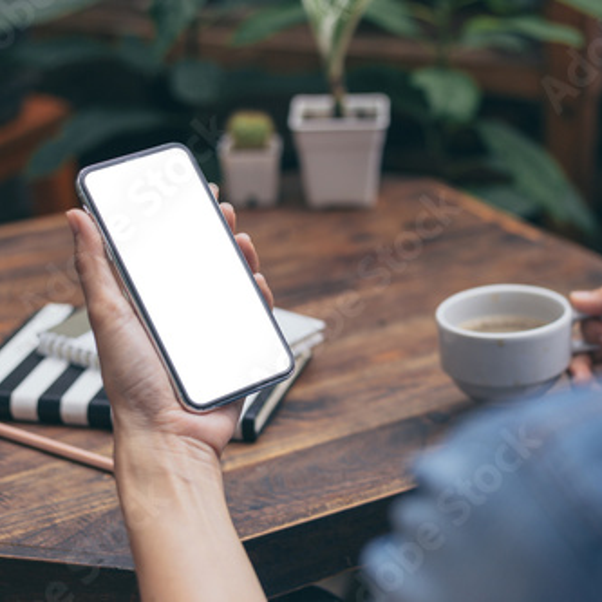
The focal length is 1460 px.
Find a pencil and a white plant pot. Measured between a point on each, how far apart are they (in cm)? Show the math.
Pencil: at (35, 442), depth ≈ 85.5 cm
White plant pot: at (340, 149), depth ≈ 121.7 cm
Difference in the image plane ≈ 27.0 cm
Depth difference = 121.7 - 85.5 = 36.2 cm
Distance = sqrt(difference in the image plane^2 + depth difference^2) = sqrt(27.0^2 + 36.2^2) = 45.2 cm
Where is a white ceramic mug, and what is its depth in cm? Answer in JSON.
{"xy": [507, 349], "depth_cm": 83.7}
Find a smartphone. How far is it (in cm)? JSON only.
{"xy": [185, 275], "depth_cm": 78.5}
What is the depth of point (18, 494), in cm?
81.7
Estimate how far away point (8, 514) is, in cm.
80.4
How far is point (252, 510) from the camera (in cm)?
79.9
